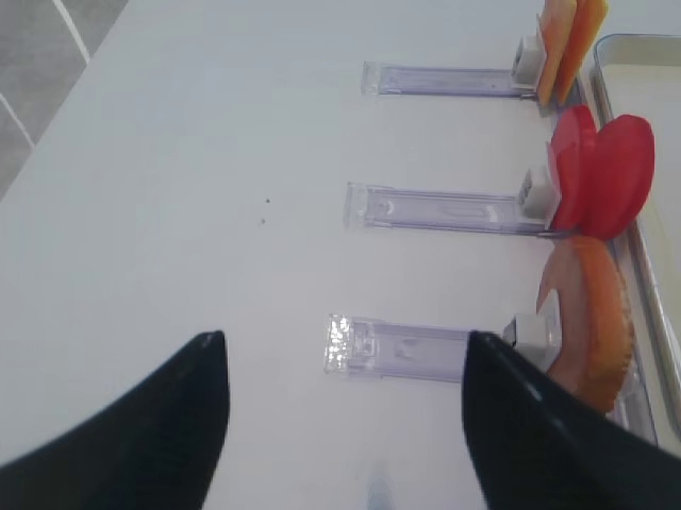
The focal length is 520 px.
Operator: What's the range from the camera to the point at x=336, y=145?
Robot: 43.7 centimetres.
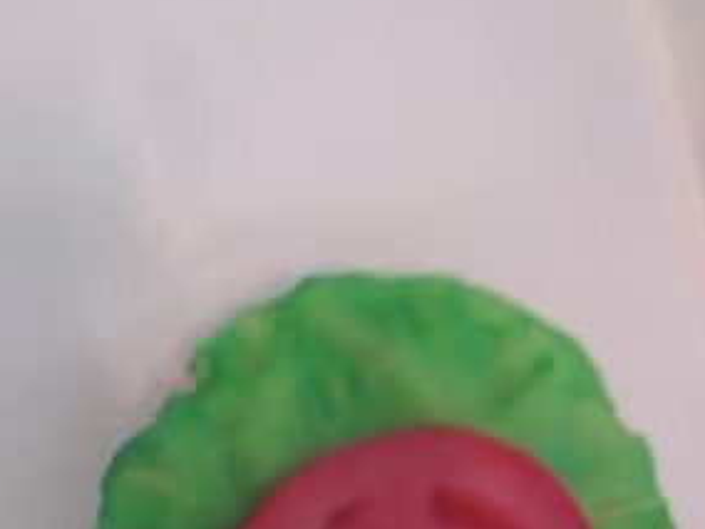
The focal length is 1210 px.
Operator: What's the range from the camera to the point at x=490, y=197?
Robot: 25.7 centimetres.
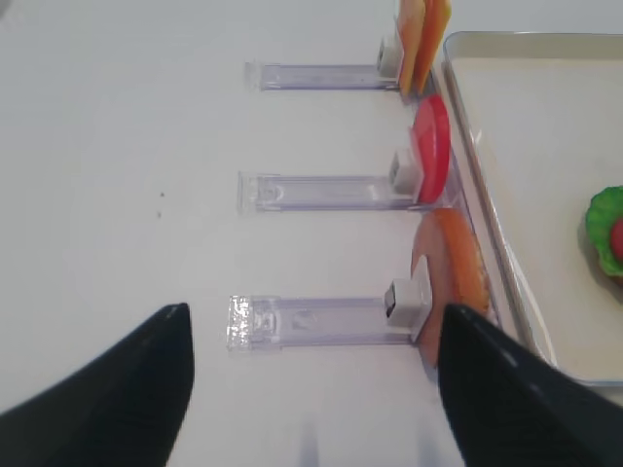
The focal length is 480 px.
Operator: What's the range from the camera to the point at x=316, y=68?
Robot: 49.3 centimetres.
